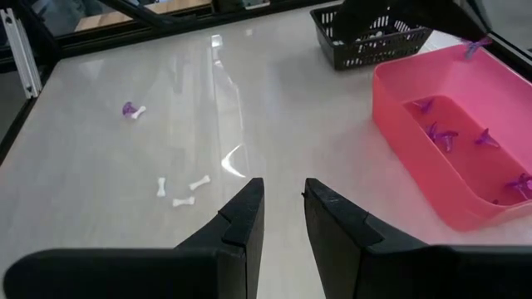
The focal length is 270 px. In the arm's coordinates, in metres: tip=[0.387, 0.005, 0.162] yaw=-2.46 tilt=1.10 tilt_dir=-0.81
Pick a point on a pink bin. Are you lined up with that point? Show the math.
Pink bin: pixel (480, 95)
Where the gripper would land if lowered straight down: (305, 296)
Error right in the image ≈ 0.216 m
Error up in the image ≈ 0.189 m
Image right, in the arm's axes = (cos(yaw), sin(yaw)) = (cos(-2.46), sin(-2.46)) = (-0.777, -0.630)
Image up, in the arm's axes = (-sin(yaw), cos(yaw)) = (0.630, -0.777)
Move = error right * image right + error up * image up = 0.216 * (-0.777, -0.630) + 0.189 * (0.630, -0.777) = (-0.049, -0.283) m
New position = tip + move = (0.387, 0.005) + (-0.049, -0.283) = (0.338, -0.278) m
Length of the move = sqrt((-0.049)^2 + (-0.283)^2) = 0.287 m
Lined up (within 0.02 m)? 0.287 >= 0.02, so no
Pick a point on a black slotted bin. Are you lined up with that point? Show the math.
Black slotted bin: pixel (401, 40)
Where the gripper would land if lowered straight down: (305, 296)
Error right in the image ≈ 0.164 m
Error up in the image ≈ 0.304 m
Image right, in the arm's axes = (cos(yaw), sin(yaw)) = (cos(-2.46), sin(-2.46)) = (-0.777, -0.630)
Image up, in the arm's axes = (-sin(yaw), cos(yaw)) = (0.630, -0.777)
Move = error right * image right + error up * image up = 0.164 * (-0.777, -0.630) + 0.304 * (0.630, -0.777) = (0.064, -0.340) m
New position = tip + move = (0.387, 0.005) + (0.064, -0.340) = (0.451, -0.335) m
Length of the move = sqrt(0.064^2 + (-0.340)^2) = 0.346 m
Lined up (within 0.02 m)? 0.346 >= 0.02, so no
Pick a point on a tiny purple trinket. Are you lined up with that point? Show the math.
Tiny purple trinket: pixel (486, 140)
Where the gripper would land if lowered straight down: (305, 296)
Error right in the image ≈ 0.211 m
Error up in the image ≈ 0.144 m
Image right, in the arm's axes = (cos(yaw), sin(yaw)) = (cos(-2.46), sin(-2.46)) = (-0.777, -0.630)
Image up, in the arm's axes = (-sin(yaw), cos(yaw)) = (0.630, -0.777)
Move = error right * image right + error up * image up = 0.211 * (-0.777, -0.630) + 0.144 * (0.630, -0.777) = (-0.073, -0.245) m
New position = tip + move = (0.387, 0.005) + (-0.073, -0.245) = (0.314, -0.240) m
Length of the move = sqrt((-0.073)^2 + (-0.245)^2) = 0.256 m
Lined up (within 0.02 m)? 0.256 >= 0.02, so no
